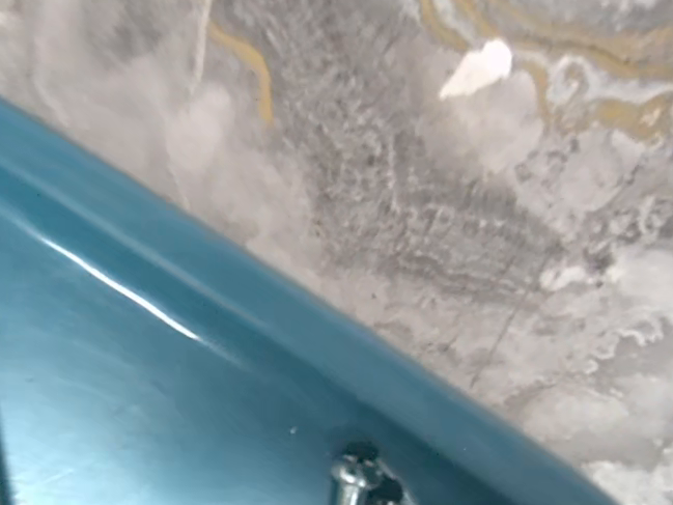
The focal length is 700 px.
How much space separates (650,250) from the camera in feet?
0.474

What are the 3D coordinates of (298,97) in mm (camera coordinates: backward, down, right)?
(-138, -26, -9)

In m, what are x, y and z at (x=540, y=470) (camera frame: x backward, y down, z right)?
(-0.076, 0.022, 0.020)

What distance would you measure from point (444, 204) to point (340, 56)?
0.032 meters

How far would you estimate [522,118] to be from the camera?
14.2 centimetres

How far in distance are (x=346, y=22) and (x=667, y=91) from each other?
5.7cm

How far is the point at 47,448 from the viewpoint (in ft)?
0.431

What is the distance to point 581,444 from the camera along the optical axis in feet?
0.474

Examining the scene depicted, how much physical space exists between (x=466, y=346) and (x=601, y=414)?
29 millimetres

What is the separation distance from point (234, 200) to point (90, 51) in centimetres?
3.8

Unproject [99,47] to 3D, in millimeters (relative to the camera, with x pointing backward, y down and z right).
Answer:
(-135, -36, -46)

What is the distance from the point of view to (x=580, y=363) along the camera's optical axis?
0.472 ft

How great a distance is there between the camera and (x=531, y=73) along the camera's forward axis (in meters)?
0.142

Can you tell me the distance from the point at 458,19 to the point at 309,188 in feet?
0.122

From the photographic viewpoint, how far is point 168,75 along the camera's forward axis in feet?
0.446

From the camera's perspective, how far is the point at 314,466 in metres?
0.137

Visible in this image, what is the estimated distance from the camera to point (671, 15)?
0.471 feet
